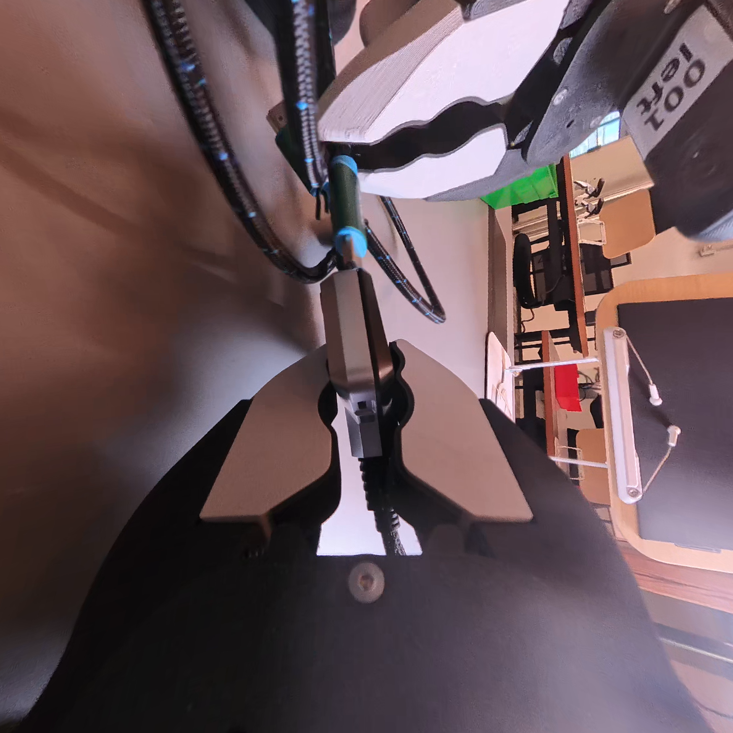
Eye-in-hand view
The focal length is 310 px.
Query: Distance of the surface at (163, 405) from the lens (millimeters)?
Result: 113
Query: is the surface at (731, 251) closer than 1000 mm to the camera
(Y/N)
Result: N
Query: Find the distance between the surface at (633, 535) and the camera. Measure in millimeters.
Result: 362
Query: what depth is the surface at (193, 366) at
Measure in millimeters.
Result: 122
Query: Compute the depth of the surface at (356, 162) in camera coordinates. Measure in millimeters.
Result: 112
Query: how far apart the surface at (356, 162) and the surface at (731, 251)
Measure in millimeters.
Result: 5564
Query: Tell me the distance from the viewpoint to the surface at (217, 440). Measure in millimeters.
Result: 80
Query: How far away from the viewer does the surface at (475, 141) sit (millimeters)?
Result: 129
